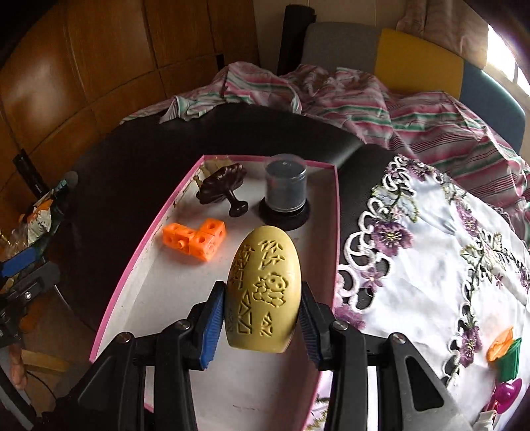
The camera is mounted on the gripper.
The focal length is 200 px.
the yellow carved oval block_width - 4.0 centimeters
Distance (the grey capped cylinder seen at (287, 189), the pink-rimmed white box seen at (132, 265)) - 17.3 centimeters
the yellow carved oval block seen at (265, 288) / the embroidered white cloth seen at (431, 265) distance - 21.8 centimeters
